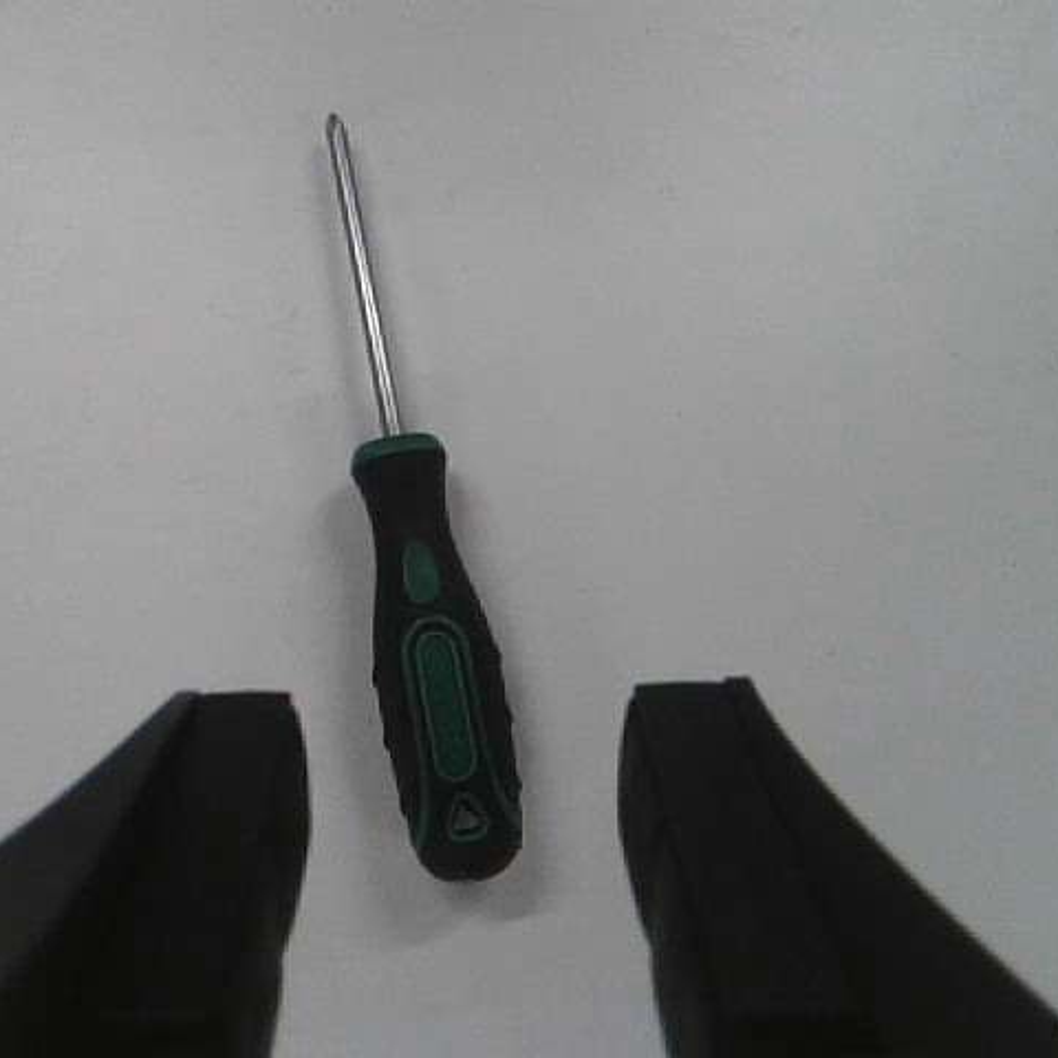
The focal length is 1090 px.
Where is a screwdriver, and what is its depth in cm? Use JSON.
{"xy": [446, 715], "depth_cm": 25.5}
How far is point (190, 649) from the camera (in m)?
0.286
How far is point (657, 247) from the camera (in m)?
0.319
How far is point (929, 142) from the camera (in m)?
0.333
